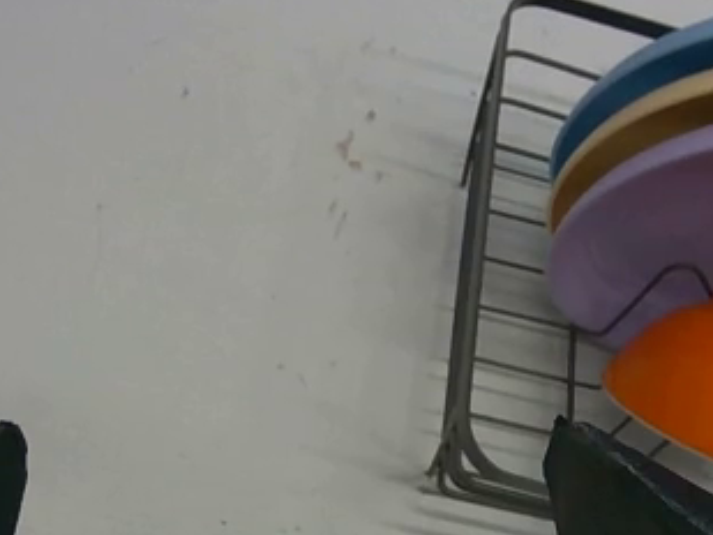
depth diff the point at (192, 74) - the point at (407, 522): 4 in
the point at (580, 35) → the point at (192, 88) length: 10 in
depth diff the point at (580, 35) - the point at (404, 250): 5 in
the point at (619, 275) / the point at (162, 432) distance: 9 in
farther-by the point at (192, 88) vs the point at (162, 432): 4 in
the point at (619, 275) depth value: 17 in
dist the point at (192, 74) to the point at (404, 250): 6 in
